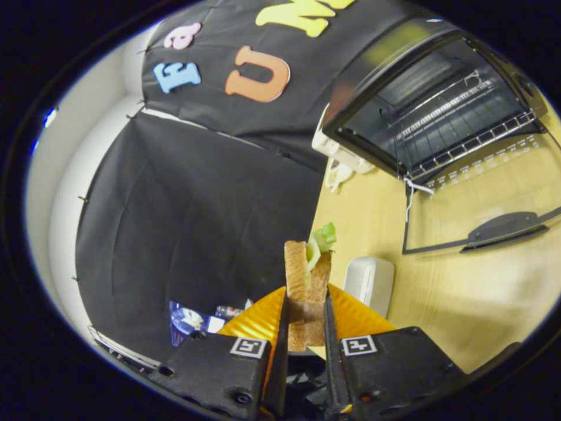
### Is point x=288, y=211 nearer than 400 mm to the camera or not? True or false?
false

### Which has the larger depth value, point x=429, y=158 or point x=466, y=214?
point x=429, y=158

### Measure the straight-line distance from point x=266, y=221 to point x=248, y=180. No need to be exact.
246 mm

### I'd like to know how much farther point x=248, y=180 is than point x=336, y=124 from where the camera is. No need to be exact.
741 mm

### Depth to point x=315, y=128, please. No need to be exact.
735 mm

### Estimate how far from the lens point x=266, y=221 is. No need to be exact.
914 mm

### Using depth, how far is point x=315, y=128 from point x=288, y=211? No need to be exact.
469 mm

### Calculate the distance from point x=466, y=214 to point x=429, y=158. No need to be exact.
104 mm

